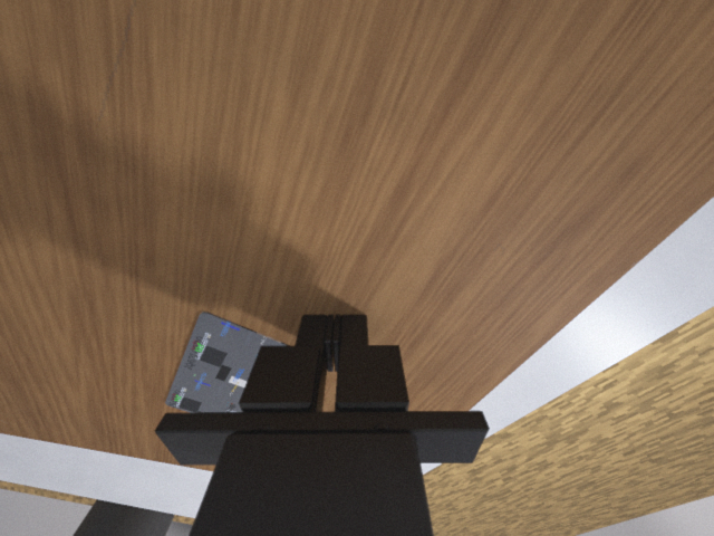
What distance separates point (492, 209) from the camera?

About 0.092 metres.

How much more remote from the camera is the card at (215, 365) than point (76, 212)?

About 0.042 metres.

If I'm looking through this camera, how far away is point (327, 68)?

About 0.072 metres.

